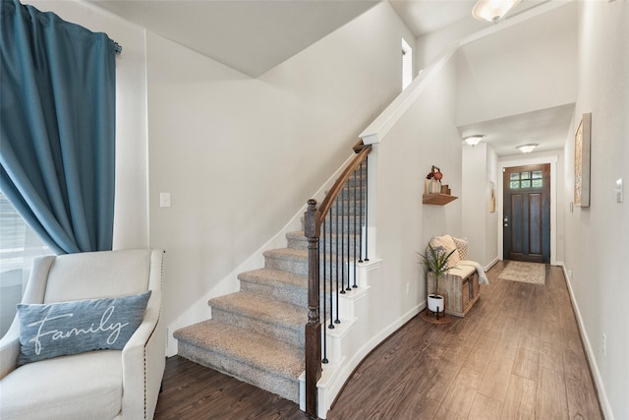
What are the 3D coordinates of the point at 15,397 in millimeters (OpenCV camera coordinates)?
(-1225, 768, 1166)

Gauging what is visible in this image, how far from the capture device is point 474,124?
14.4ft

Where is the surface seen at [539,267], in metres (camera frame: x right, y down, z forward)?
(4.89, 1.24, 6.21)

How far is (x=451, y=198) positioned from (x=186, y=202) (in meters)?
3.23

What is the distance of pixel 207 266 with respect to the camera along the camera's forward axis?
2613 mm

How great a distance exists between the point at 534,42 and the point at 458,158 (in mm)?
1734

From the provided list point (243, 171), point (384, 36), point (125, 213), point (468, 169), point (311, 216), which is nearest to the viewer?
point (311, 216)

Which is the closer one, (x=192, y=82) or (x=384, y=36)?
(x=192, y=82)

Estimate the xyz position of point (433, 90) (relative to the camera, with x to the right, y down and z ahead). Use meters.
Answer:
(1.53, -1.52, 3.65)

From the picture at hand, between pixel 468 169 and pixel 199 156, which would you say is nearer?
pixel 199 156

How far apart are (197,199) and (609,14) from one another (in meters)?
3.22

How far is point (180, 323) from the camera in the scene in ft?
7.95

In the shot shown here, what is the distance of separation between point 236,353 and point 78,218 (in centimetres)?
139

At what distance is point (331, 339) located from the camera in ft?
6.42

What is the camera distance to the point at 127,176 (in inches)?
85.6

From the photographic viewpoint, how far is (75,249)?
73.4 inches

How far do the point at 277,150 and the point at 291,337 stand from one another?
1.95 meters

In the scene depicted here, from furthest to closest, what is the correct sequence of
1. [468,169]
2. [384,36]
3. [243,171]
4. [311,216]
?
[468,169] → [384,36] → [243,171] → [311,216]

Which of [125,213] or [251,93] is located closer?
[125,213]

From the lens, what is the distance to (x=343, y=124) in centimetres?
421

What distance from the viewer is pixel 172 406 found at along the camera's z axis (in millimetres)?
1781

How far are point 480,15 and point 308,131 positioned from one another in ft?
6.86

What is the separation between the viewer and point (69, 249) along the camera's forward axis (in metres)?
1.85
